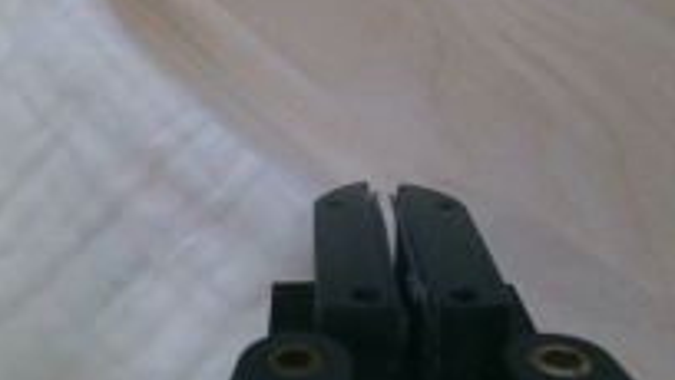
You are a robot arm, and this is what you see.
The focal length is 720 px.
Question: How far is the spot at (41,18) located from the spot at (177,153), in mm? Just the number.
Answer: 52

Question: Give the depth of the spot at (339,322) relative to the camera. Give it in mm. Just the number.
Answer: 75

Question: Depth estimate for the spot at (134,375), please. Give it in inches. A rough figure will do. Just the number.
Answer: 4

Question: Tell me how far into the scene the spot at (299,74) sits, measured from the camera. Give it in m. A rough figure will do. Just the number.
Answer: 0.14

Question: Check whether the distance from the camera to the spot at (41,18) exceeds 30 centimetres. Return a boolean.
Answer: False

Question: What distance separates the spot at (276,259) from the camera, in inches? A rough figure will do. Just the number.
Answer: 5

